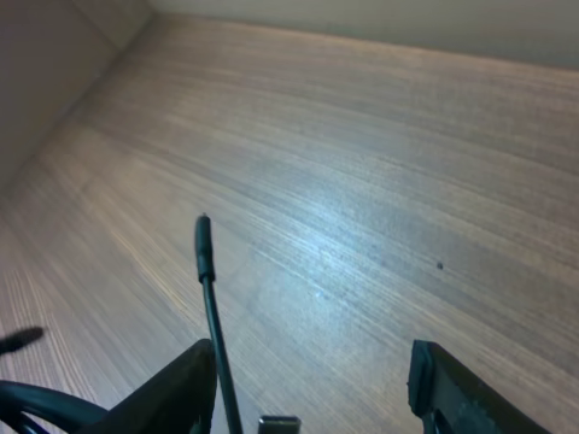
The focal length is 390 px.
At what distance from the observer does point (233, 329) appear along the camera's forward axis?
1.218 feet

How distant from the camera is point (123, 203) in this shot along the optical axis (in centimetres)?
56.3

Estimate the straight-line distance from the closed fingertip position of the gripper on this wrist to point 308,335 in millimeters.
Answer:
244

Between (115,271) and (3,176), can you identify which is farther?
(3,176)

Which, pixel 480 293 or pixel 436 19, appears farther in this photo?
pixel 436 19

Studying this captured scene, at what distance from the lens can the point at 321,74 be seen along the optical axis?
47.8cm

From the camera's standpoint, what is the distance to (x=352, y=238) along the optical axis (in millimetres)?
351

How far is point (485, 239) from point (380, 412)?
151 mm

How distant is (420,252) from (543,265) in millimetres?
88

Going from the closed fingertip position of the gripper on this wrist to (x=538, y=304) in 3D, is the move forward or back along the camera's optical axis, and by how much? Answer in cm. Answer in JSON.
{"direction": "forward", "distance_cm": 15.9}

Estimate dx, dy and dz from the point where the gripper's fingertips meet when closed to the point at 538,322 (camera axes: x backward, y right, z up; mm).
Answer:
(-154, 160, -36)

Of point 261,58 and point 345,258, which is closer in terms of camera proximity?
point 345,258

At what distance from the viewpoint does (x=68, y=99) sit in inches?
31.71

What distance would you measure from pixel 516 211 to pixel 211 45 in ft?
1.80

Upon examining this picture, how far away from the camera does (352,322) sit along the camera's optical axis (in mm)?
316

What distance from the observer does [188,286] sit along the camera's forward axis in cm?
42.6

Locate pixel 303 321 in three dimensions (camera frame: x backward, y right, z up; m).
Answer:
(-0.338, 0.013, -0.090)

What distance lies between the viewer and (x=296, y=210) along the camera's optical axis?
39.9 centimetres

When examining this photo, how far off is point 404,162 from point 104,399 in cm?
38.5

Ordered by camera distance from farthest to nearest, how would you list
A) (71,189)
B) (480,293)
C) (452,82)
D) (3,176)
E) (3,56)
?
(3,176) > (3,56) > (71,189) > (452,82) > (480,293)

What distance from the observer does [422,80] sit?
0.39 m

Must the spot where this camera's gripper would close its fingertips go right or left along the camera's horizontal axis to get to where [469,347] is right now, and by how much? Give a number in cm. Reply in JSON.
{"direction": "right", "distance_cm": 11.9}

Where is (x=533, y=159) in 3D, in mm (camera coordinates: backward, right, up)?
(-298, 196, 46)

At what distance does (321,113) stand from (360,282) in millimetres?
211

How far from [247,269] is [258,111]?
0.22 metres

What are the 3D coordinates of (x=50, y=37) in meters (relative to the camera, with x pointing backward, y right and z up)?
(-0.754, -0.442, 0.332)

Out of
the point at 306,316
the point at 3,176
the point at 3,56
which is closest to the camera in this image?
the point at 306,316
